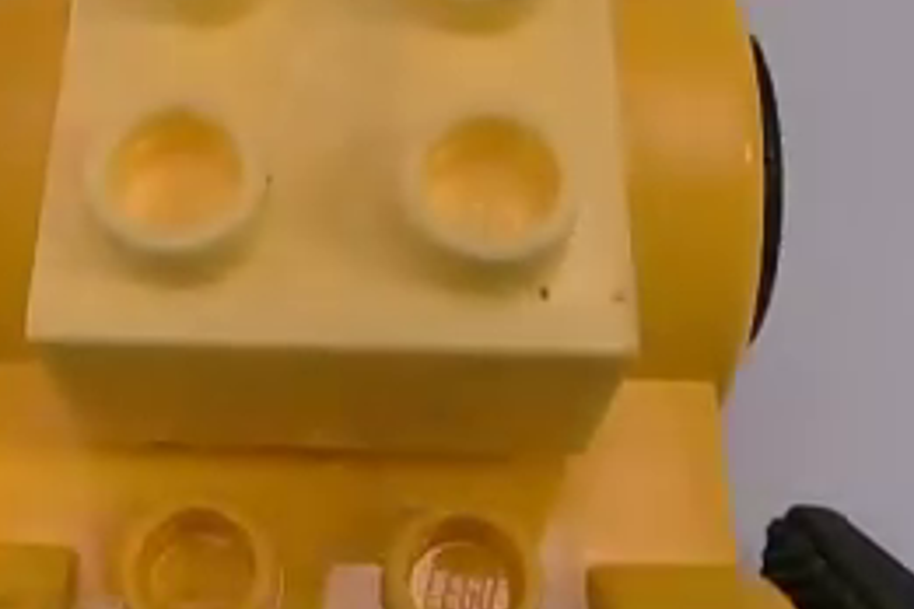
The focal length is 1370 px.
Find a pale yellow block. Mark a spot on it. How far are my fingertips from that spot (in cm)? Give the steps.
Where the fingertips would meet: at (324, 600), depth ≈ 9.5 cm
Pale yellow block: at (323, 54), depth ≈ 8.0 cm
Forward = object depth - fingertip depth = 8.0 - 9.5 = -1.5 cm
Right of the fingertips ≈ 0.0 cm
Down from the fingertips ≈ -3.7 cm
Total distance = sqrt(forward^2 + right^2 + down^2) = sqrt((-1.5)^2 + 0.0^2 + (-3.7)^2) = 4.0 cm
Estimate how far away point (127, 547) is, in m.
0.083
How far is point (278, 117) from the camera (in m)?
0.079
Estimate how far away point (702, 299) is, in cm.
9.0
